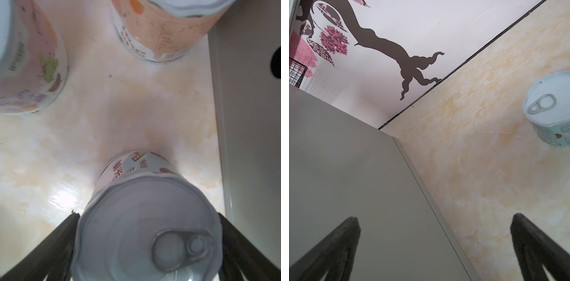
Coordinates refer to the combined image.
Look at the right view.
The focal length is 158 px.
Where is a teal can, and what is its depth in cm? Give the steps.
Pixel: (561, 114)
Edge pixels: (556, 73), (565, 146)
Apparent span = sqrt((565 - 556)^2 + (146 - 73)^2) = 74 px
True span: about 9.3 cm
Depth = focal length * true span / apparent span = 158 * 9.3 / 74 = 19.9 cm
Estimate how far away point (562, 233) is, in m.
0.19
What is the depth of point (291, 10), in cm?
39.6
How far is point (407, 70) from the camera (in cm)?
56.7
